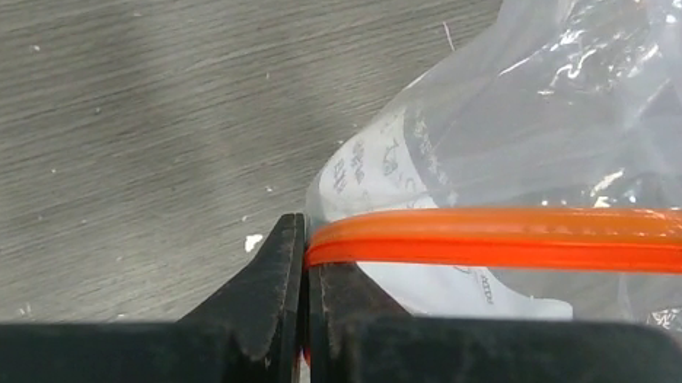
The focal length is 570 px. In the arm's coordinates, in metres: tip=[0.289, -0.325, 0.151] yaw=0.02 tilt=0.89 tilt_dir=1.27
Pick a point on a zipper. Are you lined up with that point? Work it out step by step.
Zipper: pixel (544, 239)
Going straight down, the gripper lands at: (302, 228)
Error right in the picture ≈ 0.027 m
Error up in the picture ≈ 0.005 m
Picture right, in the arm's axes = (cos(yaw), sin(yaw)) = (cos(0.02), sin(0.02)) = (1.000, 0.020)
Picture up, in the arm's axes = (-sin(yaw), cos(yaw)) = (-0.020, 1.000)
Move = error right · picture right + error up · picture up = 0.027 · (1.000, 0.020) + 0.005 · (-0.020, 1.000) = (0.027, 0.006) m
Goal = tip + move = (0.289, -0.325) + (0.027, 0.006) = (0.316, -0.319) m
Length of the move = √(0.027² + 0.006²) = 0.028 m
Lined up (within 0.02 m)? 0.028 ≥ 0.02, so no
